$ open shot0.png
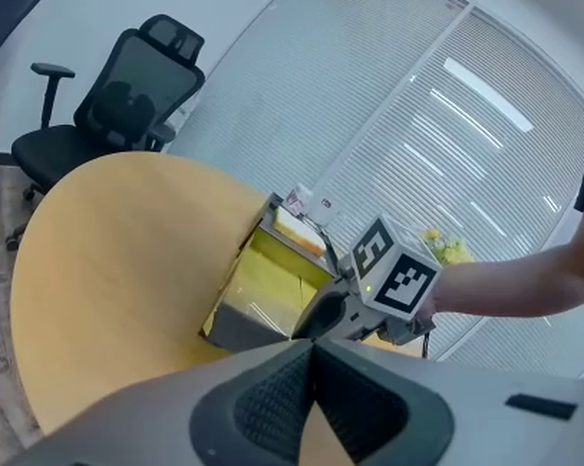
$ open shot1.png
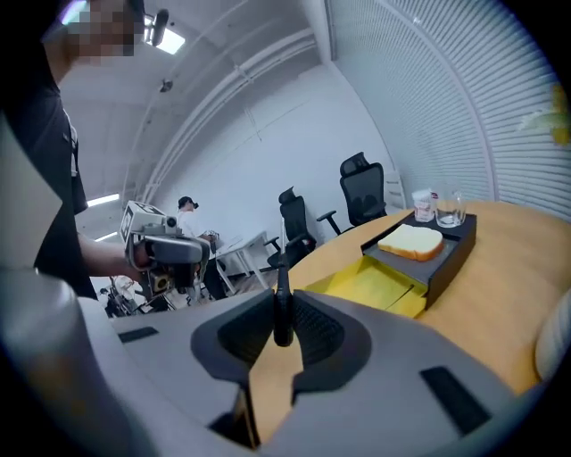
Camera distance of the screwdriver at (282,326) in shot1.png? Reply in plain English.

The screwdriver at (282,326) in shot1.png sits about 94 millimetres away.

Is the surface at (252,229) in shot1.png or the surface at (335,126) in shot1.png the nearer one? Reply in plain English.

The surface at (335,126) in shot1.png is in front.

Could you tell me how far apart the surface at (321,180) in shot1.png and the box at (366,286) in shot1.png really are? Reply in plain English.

1633 millimetres

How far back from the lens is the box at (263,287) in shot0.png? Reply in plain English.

I'd estimate 347 millimetres.

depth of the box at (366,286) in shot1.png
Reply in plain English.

About 291 millimetres.

